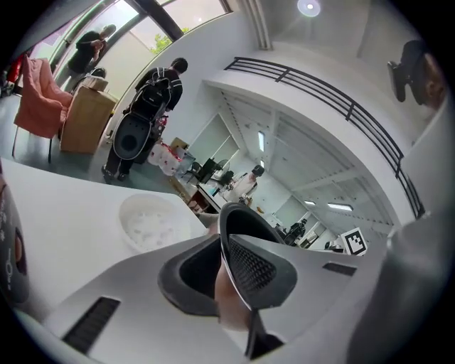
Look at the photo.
### how far away is the spot at pixel (250, 119) from the camera in this shot
Give it in m.
3.08 m

### Pick the farther one: the pale dish at pixel (150, 222) or the spot at pixel (180, 145).
the spot at pixel (180, 145)

### How far back from the lens is the spot at pixel (264, 120) (m)?
2.58 m

### What's farther from the viewpoint: the spot at pixel (271, 110) or the spot at pixel (194, 146)?
the spot at pixel (194, 146)

### From where this photo was taken, how far away is the spot at pixel (302, 204) (m)?
5.22 m

### Depth to the spot at pixel (287, 202), please. Give it in m.
5.52 m

### What is the true 3D distance from the pale dish at pixel (150, 222) to the spot at pixel (302, 204) (m)?
6.86 m

